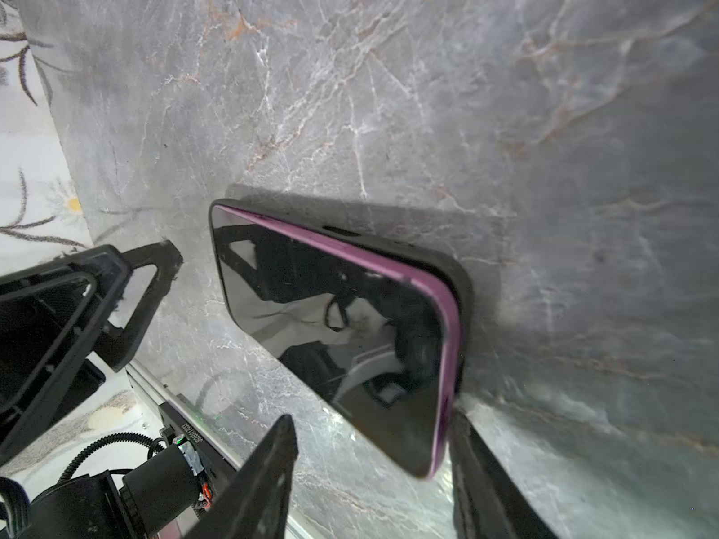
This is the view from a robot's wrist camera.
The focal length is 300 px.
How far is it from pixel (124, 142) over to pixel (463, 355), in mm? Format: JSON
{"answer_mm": 322}

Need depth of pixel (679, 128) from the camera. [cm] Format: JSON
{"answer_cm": 5.8}

